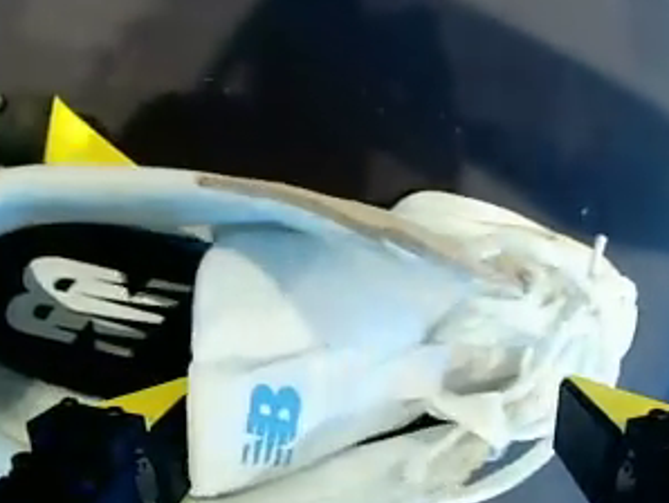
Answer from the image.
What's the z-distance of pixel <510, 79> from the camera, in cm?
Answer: around 21.2 cm
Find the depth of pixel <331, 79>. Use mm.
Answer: around 184 mm
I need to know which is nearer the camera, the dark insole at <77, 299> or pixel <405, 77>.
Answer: the dark insole at <77, 299>
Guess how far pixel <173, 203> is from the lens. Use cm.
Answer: around 8.9 cm
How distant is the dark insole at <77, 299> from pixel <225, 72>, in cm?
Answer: around 10.0 cm
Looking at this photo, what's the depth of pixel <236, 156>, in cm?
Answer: around 17.7 cm
